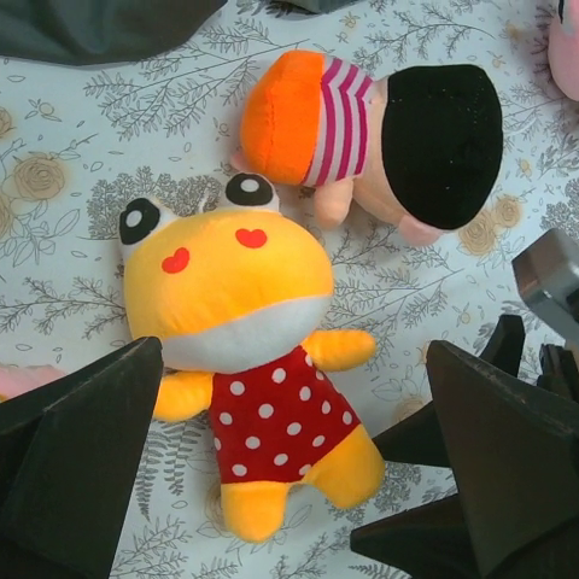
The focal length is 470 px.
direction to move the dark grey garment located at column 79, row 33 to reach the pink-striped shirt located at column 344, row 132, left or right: right
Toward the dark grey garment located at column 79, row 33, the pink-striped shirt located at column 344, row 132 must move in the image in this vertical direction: up.
